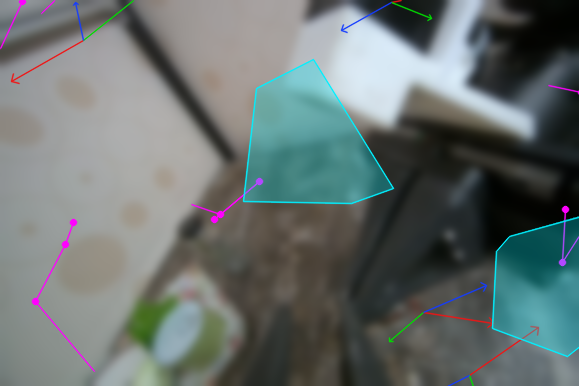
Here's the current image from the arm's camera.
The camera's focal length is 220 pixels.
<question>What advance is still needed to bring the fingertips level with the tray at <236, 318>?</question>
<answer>16.7 cm</answer>
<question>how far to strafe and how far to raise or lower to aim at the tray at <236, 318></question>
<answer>11.9 cm left, then 24.2 cm down</answer>
